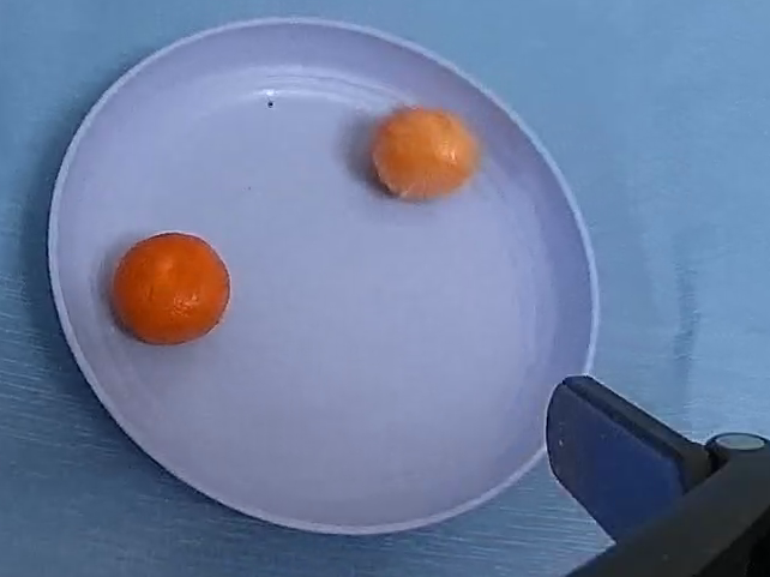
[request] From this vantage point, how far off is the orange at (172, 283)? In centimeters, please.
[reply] about 28 centimeters
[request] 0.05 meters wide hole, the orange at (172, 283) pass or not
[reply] yes
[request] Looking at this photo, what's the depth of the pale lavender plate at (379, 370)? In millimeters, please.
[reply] about 306 millimeters
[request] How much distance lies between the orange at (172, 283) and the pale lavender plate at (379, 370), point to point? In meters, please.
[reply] about 0.08 meters
